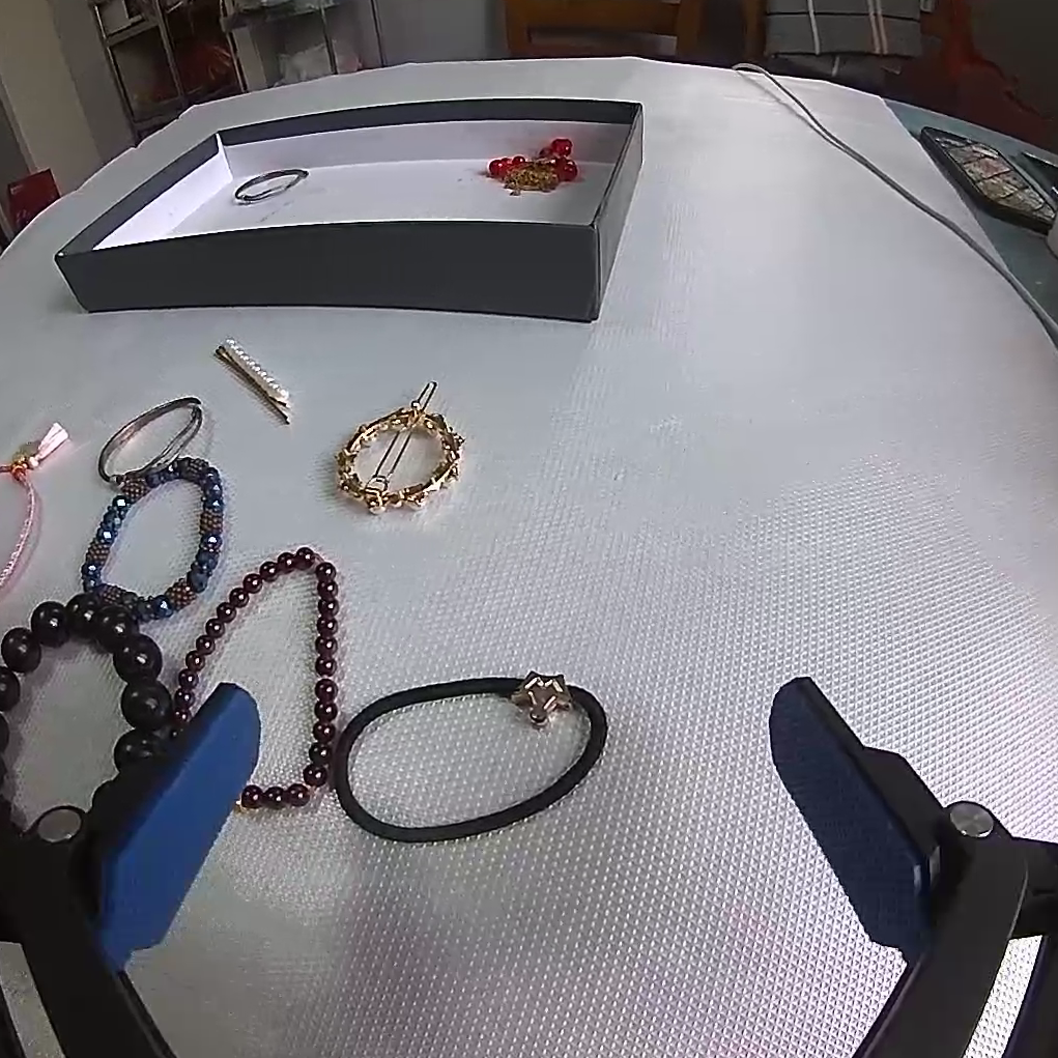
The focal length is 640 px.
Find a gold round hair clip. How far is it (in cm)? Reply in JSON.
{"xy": [415, 417], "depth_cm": 20.4}
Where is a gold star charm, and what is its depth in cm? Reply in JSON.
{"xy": [542, 693], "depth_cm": 14.3}
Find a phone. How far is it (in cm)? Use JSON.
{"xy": [979, 169], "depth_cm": 32.6}
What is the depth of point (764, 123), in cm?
38.2
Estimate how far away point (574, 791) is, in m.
0.133
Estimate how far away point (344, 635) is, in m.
0.163
